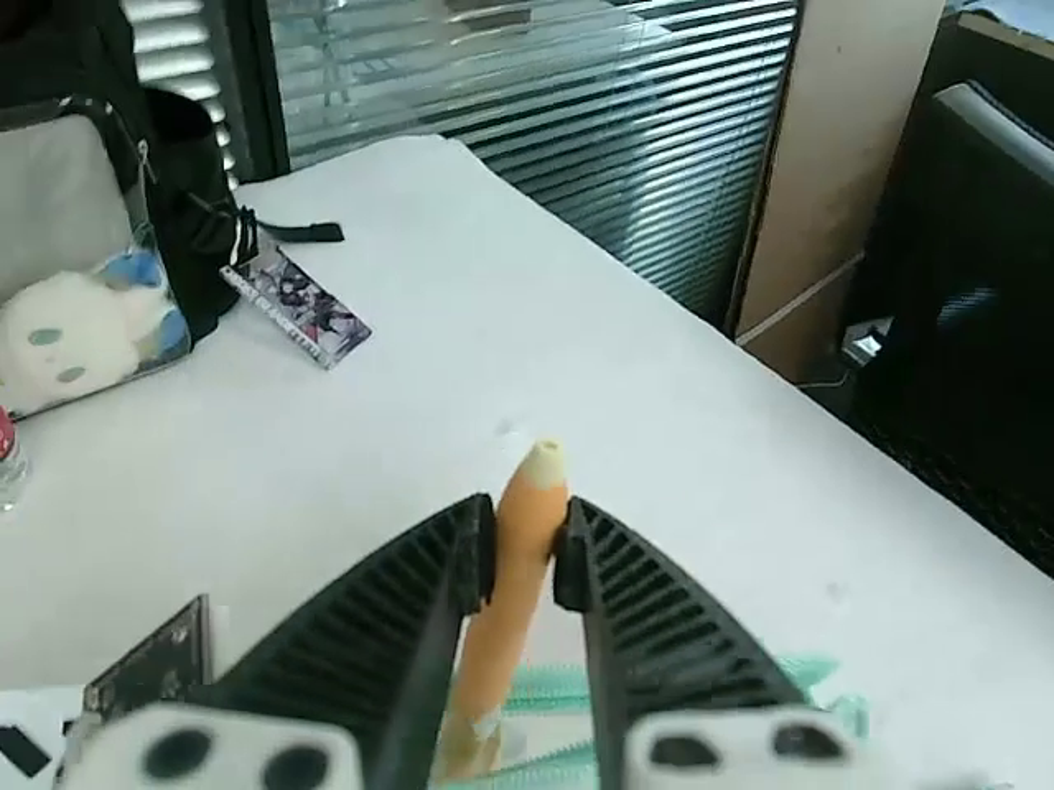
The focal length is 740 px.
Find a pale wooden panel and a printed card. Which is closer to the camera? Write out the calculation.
Pale wooden panel: at (824, 150), depth ≈ 114.9 cm
Printed card: at (298, 305), depth ≈ 52.6 cm
Comparison: 52.6 < 114.9
Closer to the camera: printed card
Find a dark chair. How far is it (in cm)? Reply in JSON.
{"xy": [990, 246], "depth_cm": 49.7}
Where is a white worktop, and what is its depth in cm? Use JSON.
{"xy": [692, 428], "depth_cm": 51.3}
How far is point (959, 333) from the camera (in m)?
0.579
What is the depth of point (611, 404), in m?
0.522
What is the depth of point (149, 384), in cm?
48.8
